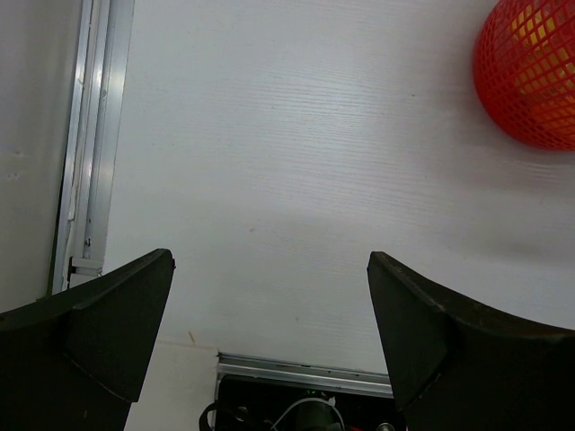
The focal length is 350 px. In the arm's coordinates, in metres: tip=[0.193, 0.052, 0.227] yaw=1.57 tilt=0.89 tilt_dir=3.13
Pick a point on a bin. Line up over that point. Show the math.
Bin: at (530, 76)
Spot straight below the gripper: (276, 236)
Gap right in the picture: about 0.204 m
Gap up in the picture: about 0.130 m
Picture right, in the arm's axes = (cos(yaw), sin(yaw)) = (cos(1.57), sin(1.57)) = (0.001, 1.000)
Picture up, in the arm's axes = (-sin(yaw), cos(yaw)) = (-1.000, 0.001)
Move = gap right * picture right + gap up * picture up = 0.204 * (0.001, 1.000) + 0.130 * (-1.000, 0.001) = (-0.130, 0.204) m
New position = tip + move = (0.193, 0.052) + (-0.130, 0.204) = (0.063, 0.256) m
Length of the move = sqrt((-0.130)^2 + 0.204^2) = 0.242 m
Lined up already (within 0.02 m)? 0.242 >= 0.02, so no
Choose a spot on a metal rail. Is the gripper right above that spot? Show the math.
Metal rail: at (90, 135)
Spot straight below the gripper: (276, 236)
Gap right in the picture: about -0.209 m
Gap up in the picture: about 0.113 m
Picture right, in the arm's axes = (cos(yaw), sin(yaw)) = (cos(1.57), sin(1.57)) = (0.001, 1.000)
Picture up, in the arm's axes = (-sin(yaw), cos(yaw)) = (-1.000, 0.001)
Move = gap right * picture right + gap up * picture up = -0.209 * (0.001, 1.000) + 0.113 * (-1.000, 0.001) = (-0.113, -0.209) m
New position = tip + move = (0.193, 0.052) + (-0.113, -0.209) = (0.080, -0.157) m
Length of the move = sqrt((-0.113)^2 + (-0.209)^2) = 0.238 m
Lined up (within 0.02 m)? 0.238 >= 0.02, so no
